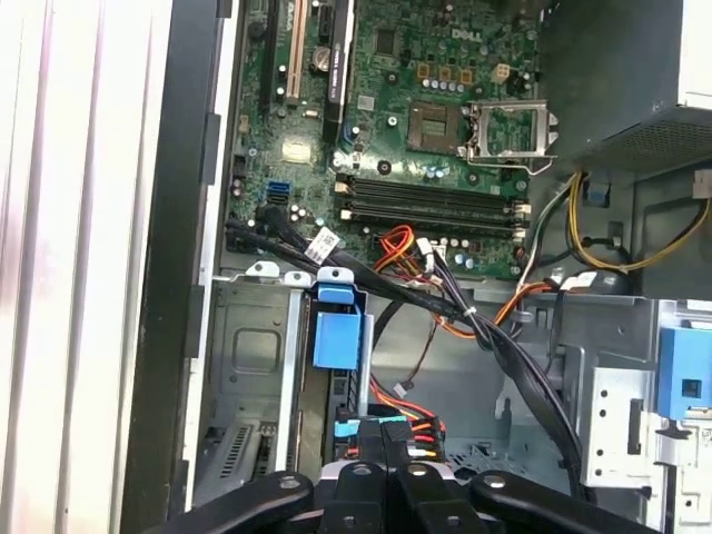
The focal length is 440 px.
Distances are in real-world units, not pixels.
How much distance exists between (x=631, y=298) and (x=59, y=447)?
0.414 m

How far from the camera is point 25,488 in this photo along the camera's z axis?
1.107ft

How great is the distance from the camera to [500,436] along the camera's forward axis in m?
0.384

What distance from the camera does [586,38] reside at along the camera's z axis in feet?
1.063

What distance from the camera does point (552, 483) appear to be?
1.027ft

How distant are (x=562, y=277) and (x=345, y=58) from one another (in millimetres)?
257

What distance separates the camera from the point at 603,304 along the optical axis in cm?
26.8

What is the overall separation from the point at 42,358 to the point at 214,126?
0.880ft

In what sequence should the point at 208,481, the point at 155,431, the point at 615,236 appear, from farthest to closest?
the point at 615,236, the point at 208,481, the point at 155,431

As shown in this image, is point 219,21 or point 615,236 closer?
point 219,21

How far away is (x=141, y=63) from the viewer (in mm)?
356

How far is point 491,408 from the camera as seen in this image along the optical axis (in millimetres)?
384

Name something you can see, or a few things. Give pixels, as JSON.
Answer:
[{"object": "small blue-and-black plug", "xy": [354, 427]}]

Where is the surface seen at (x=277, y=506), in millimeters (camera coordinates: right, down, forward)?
(-17, 53, 99)

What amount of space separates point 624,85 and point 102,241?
0.392 metres

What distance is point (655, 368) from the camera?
0.748 feet

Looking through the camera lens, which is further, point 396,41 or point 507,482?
point 396,41

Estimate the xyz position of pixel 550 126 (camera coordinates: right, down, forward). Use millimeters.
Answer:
(158, -117, 353)
